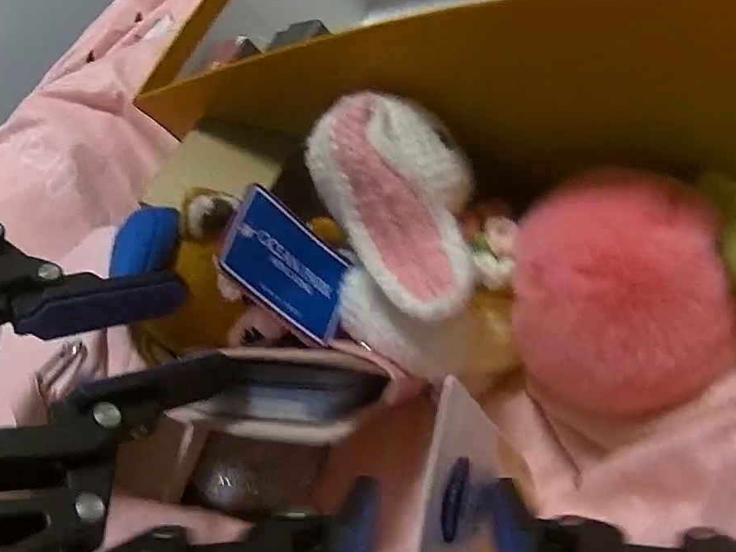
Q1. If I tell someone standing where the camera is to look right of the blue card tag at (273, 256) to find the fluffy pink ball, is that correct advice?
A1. yes

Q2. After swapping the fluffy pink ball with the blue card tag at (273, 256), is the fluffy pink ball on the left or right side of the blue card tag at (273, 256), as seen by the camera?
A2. left

